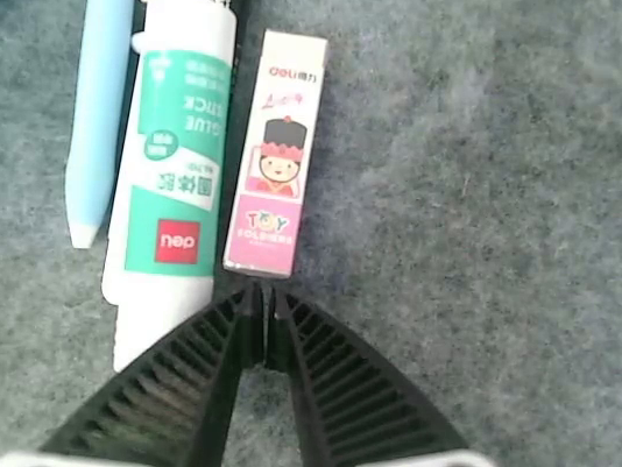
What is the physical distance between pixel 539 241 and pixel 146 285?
10.1 centimetres

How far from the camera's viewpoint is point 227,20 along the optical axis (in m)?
0.120

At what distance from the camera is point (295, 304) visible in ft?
0.397

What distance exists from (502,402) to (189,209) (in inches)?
3.69

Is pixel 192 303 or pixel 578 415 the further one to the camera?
pixel 578 415

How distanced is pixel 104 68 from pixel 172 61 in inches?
0.94

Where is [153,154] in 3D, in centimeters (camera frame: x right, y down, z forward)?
(-3.4, -1.7, 11.3)

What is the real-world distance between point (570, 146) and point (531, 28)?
34mm

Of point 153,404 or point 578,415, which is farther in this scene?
point 578,415

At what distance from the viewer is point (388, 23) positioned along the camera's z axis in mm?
141

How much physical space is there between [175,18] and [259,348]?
76 mm

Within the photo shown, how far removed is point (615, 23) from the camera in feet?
0.479

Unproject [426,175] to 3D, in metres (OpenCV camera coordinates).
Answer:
(0.031, -0.016, 0.139)

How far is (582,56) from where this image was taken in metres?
0.145

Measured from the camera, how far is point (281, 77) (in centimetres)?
12.3

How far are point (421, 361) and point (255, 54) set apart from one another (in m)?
0.091

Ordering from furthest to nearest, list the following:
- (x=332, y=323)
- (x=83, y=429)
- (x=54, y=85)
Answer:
(x=54, y=85)
(x=332, y=323)
(x=83, y=429)

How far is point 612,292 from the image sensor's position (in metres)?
0.142

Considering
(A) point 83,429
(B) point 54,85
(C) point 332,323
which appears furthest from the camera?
(B) point 54,85

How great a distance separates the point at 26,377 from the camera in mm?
129

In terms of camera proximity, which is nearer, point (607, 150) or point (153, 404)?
point (153, 404)

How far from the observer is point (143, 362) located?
98 millimetres

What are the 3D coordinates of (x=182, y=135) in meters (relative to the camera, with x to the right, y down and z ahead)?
(-0.028, -0.021, 0.114)
